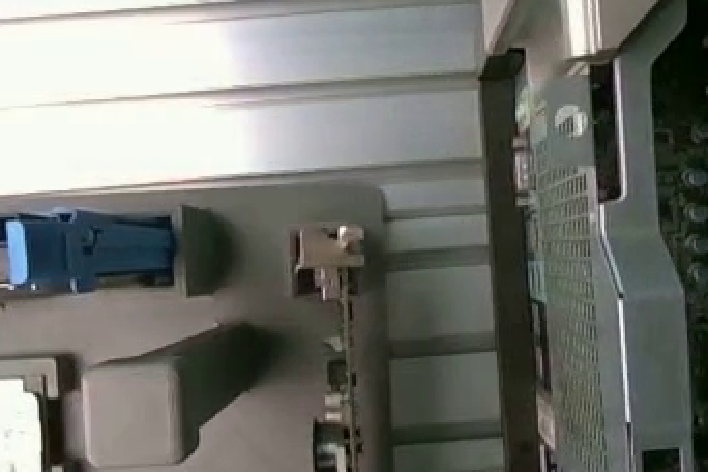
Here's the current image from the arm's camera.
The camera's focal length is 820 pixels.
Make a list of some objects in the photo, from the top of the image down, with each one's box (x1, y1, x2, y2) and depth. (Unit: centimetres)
- gray plastic block: [172, 205, 232, 298]; 34.9 cm
- gray plastic block: [81, 323, 267, 468]; 22.5 cm

